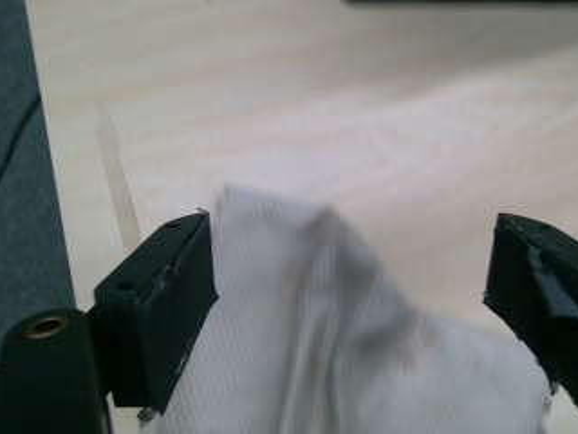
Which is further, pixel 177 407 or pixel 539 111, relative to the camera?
pixel 539 111

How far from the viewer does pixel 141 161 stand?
0.724 feet

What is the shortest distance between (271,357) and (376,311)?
0.056 meters

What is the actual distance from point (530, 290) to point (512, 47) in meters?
0.219

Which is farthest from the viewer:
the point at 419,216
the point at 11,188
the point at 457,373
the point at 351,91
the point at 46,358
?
the point at 11,188

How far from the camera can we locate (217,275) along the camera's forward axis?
0.661 feet

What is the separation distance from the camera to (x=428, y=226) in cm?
20.5

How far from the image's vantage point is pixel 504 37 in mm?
238

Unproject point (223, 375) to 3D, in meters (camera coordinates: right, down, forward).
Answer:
(-0.031, 0.075, 0.187)

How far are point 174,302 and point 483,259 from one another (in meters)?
0.174

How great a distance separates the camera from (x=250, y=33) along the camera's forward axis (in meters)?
0.243

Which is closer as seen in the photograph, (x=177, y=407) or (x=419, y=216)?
(x=177, y=407)

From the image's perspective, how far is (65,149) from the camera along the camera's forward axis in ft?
0.739

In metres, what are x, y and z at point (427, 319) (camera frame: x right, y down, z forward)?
(0.069, 0.051, 0.191)

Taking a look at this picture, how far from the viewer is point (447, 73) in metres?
0.232

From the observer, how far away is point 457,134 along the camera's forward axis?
220 mm

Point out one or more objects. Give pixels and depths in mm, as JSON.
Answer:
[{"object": "cloth", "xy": [333, 335], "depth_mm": 190}]

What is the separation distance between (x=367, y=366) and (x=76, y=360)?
6.02 inches
